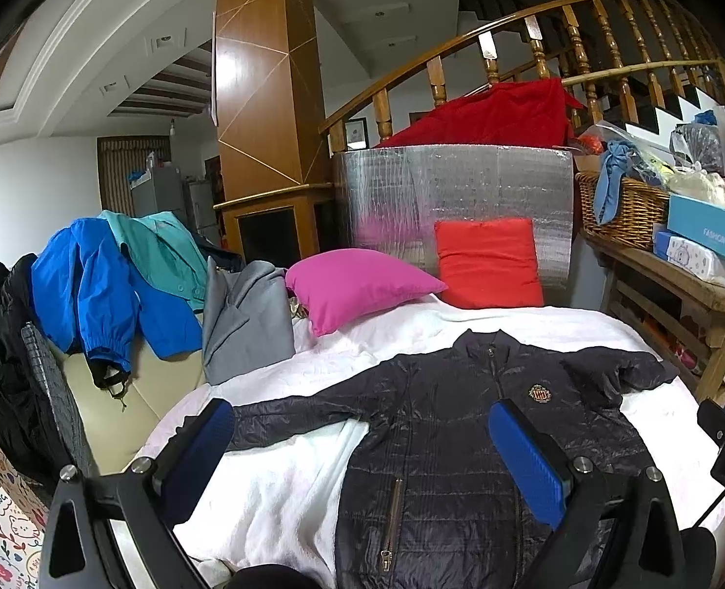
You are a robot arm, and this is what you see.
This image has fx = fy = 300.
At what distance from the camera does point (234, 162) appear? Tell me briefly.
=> From where the picture was taken, point (234, 162) is about 108.1 centimeters away.
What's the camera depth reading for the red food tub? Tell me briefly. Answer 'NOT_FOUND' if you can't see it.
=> NOT_FOUND
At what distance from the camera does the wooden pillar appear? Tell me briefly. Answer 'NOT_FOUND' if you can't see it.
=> From where the picture was taken, the wooden pillar is about 97.7 centimeters away.
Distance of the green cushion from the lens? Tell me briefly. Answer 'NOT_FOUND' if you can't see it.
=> NOT_FOUND
